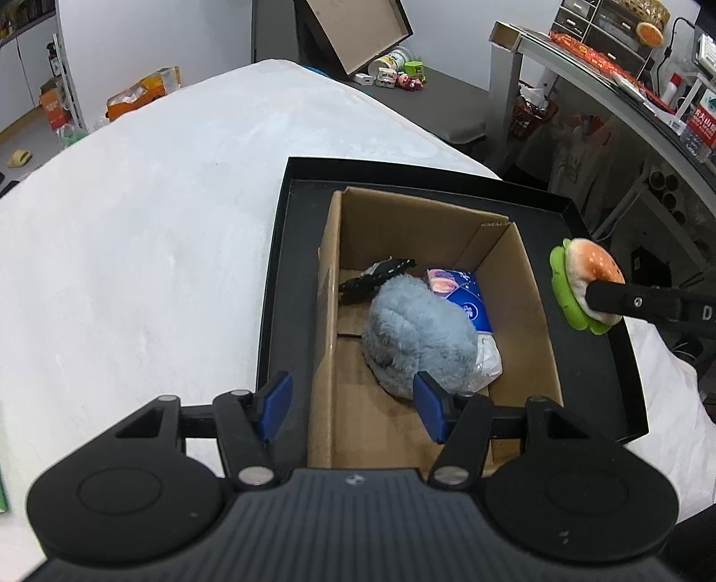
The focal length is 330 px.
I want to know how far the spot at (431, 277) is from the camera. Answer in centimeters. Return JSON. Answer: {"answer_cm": 30.9}
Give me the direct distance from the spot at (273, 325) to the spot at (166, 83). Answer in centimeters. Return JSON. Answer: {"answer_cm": 143.7}
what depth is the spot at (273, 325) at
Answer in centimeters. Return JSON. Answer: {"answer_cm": 28.8}
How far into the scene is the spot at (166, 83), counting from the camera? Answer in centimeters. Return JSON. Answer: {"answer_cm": 105.2}
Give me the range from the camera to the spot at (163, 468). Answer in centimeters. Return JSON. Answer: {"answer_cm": 5.5}
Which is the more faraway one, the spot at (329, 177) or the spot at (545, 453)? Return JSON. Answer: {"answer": "spot at (329, 177)"}
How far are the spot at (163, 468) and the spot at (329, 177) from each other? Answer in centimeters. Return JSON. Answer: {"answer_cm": 38.4}
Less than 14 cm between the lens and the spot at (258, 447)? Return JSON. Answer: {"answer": true}
